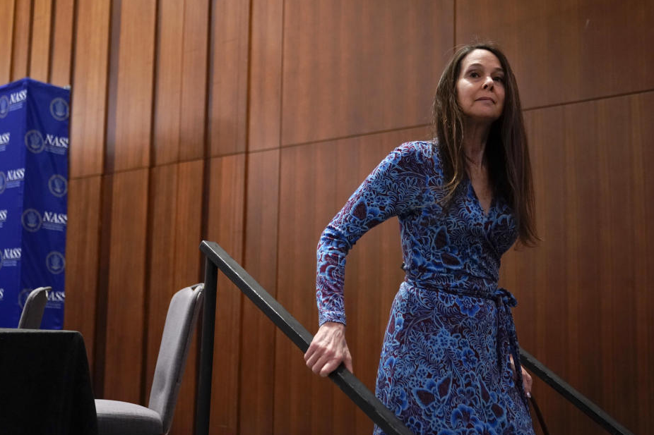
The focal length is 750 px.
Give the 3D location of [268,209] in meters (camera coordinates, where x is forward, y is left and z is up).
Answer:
(4.54, 0.35, 0.05)

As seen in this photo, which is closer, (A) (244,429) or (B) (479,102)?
(B) (479,102)

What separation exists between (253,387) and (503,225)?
3.16 m

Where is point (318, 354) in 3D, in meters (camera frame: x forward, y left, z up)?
(1.41, 0.02, -0.26)

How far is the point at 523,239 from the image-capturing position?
66.6 inches

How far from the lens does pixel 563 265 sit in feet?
10.7

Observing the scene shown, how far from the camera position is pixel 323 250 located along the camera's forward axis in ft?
5.05

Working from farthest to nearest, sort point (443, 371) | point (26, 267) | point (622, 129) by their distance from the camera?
1. point (26, 267)
2. point (622, 129)
3. point (443, 371)

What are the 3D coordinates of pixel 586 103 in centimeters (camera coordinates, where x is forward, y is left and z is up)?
(327, -114, 50)

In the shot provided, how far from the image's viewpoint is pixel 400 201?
62.0 inches

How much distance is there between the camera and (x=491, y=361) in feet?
5.03

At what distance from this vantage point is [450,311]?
4.97ft

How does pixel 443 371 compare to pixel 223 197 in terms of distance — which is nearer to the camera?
pixel 443 371

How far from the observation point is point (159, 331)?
5114 mm

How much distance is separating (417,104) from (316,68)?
2.53ft

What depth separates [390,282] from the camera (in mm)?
3913

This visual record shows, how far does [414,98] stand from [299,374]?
1685 millimetres

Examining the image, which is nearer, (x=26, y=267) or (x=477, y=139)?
(x=477, y=139)

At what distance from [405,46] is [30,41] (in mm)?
3903

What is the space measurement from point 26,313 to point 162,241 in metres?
2.09

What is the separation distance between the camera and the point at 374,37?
13.5 ft

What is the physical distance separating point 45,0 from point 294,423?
13.8 feet

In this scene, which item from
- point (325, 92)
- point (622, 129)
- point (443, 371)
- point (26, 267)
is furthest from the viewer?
point (26, 267)
